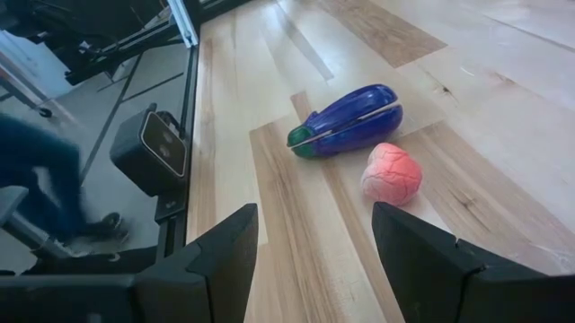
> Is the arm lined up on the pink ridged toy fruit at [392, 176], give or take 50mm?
yes
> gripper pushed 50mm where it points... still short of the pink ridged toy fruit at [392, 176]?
no
